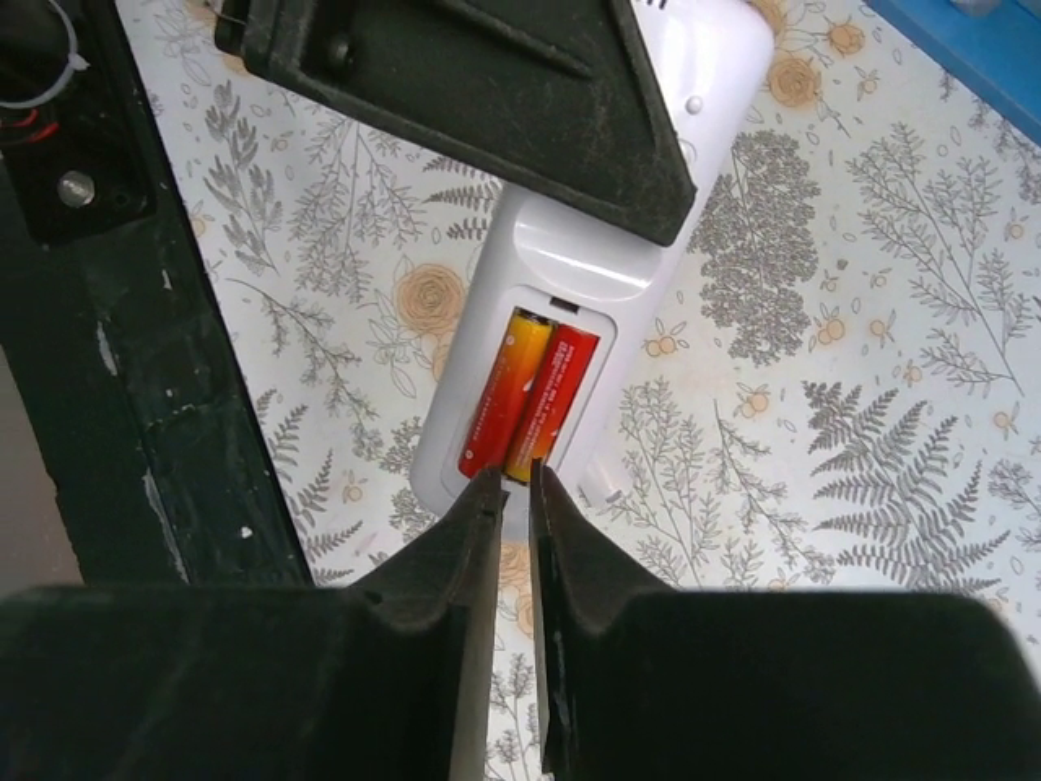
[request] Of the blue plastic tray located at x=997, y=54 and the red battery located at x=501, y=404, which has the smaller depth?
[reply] the red battery
